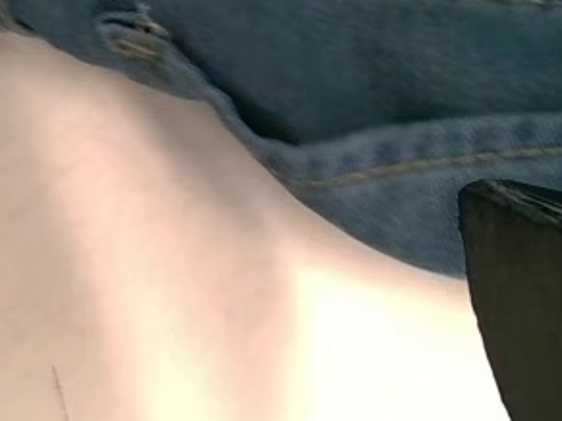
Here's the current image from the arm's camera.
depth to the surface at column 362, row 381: 167 mm
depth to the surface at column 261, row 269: 170 mm
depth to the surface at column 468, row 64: 154 mm
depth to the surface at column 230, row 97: 162 mm
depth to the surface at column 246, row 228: 171 mm
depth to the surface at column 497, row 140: 151 mm
